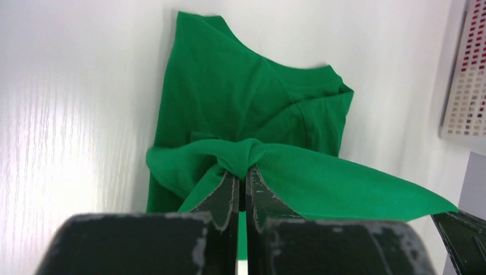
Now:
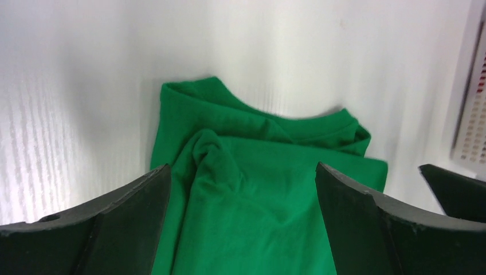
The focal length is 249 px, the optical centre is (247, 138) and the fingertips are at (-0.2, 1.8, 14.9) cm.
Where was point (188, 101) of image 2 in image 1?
[202, 24]
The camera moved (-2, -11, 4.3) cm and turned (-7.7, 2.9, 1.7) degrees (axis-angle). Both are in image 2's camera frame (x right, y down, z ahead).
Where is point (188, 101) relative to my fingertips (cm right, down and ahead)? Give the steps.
Match in image 1: (202, 24)
Lens distortion: small
Without the rotation = (202, 24) rotated by (7.7, -2.9, -1.7) degrees = (181, -19)
Shift in y = -19 − 101 = -120 px
Pixels from centre = -19 − 138 = -157 px
Depth = (focal length × move down − pixels from centre × move ahead) ÷ shift = (249 × (-11) − (-157) × 4.3) ÷ (-120) = (-2739 − (-675.1)) ÷ (-120) = -2063.9 ÷ (-120) = 17.2 cm
Right of the camera = (x − centre x) × depth ÷ focal length = (188 − 247) × 17.2 ÷ 249 = -4.1 cm
Down from the camera = (y − centre y) × depth ÷ focal length = (101 − 138) × 17.2 ÷ 249 = -2.6 cm
From the fingertips = (right, down, depth) − fingertips = (-4.1, -2.6, 17.2) − (-0.2, 1.8, 14.9) = (-3.9, -4.4, 2.3) cm
Between the fingers? no
